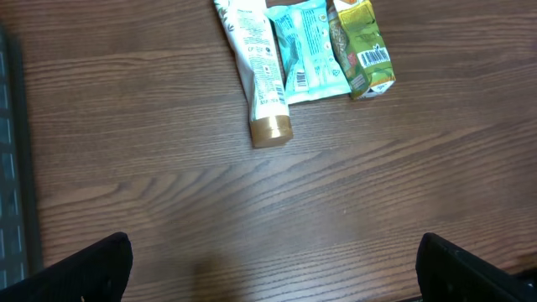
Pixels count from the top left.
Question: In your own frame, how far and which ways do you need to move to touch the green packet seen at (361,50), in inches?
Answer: The fingertips will meet the green packet seen at (361,50) after a gripper-frame move of 4.2 inches right, 1.5 inches up and 10.5 inches forward.

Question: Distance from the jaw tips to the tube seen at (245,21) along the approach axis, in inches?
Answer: For the fingertips to be even with the tube seen at (245,21), the arm must advance 11.6 inches.

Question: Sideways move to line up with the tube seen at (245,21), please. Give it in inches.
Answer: The sideways correction needed to align the end effector with the tube seen at (245,21) is 1.2 inches left.

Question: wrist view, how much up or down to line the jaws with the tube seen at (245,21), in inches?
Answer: Seen from the wrist camera, the tube seen at (245,21) sits off the gripper axis vertically, at 2.7 inches up.

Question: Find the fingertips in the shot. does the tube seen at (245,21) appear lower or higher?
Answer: In the shot, the tube seen at (245,21) appears higher than the fingertips.

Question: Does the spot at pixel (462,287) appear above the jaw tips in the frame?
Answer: No.

